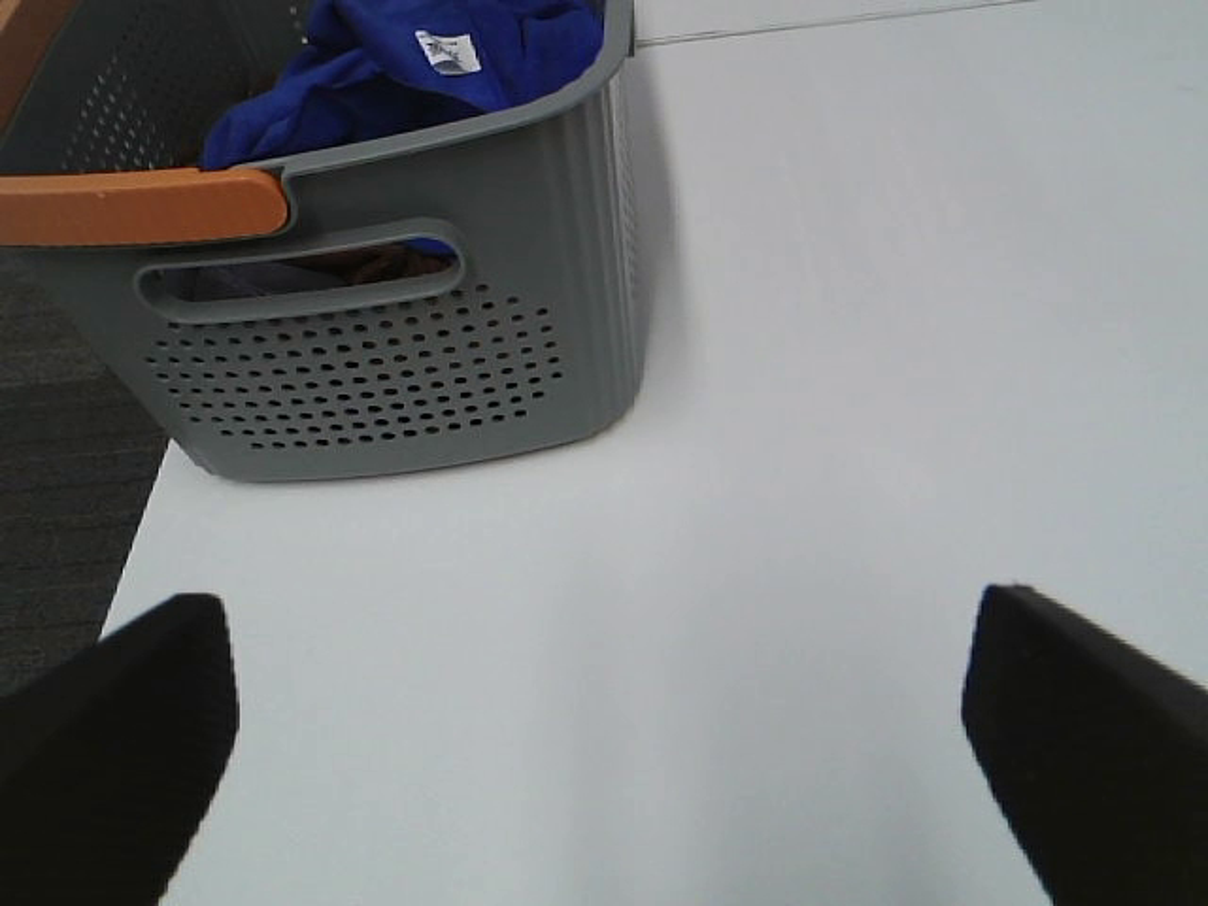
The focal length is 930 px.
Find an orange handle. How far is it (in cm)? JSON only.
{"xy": [142, 204], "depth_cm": 30.8}
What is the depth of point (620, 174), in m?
0.377
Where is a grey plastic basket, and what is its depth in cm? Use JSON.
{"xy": [397, 359], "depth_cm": 38.9}
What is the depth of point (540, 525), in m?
0.429
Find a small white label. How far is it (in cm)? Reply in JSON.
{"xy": [448, 48], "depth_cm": 54.6}
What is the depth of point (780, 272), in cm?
51.8
